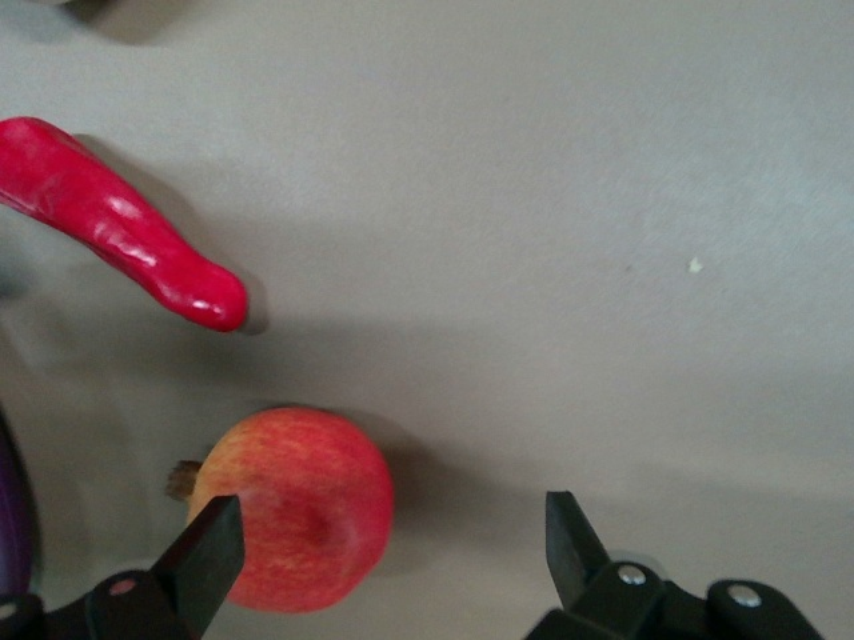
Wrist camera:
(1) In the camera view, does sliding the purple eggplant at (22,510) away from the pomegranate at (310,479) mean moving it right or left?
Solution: left
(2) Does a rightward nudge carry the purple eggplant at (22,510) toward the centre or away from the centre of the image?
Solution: toward the centre
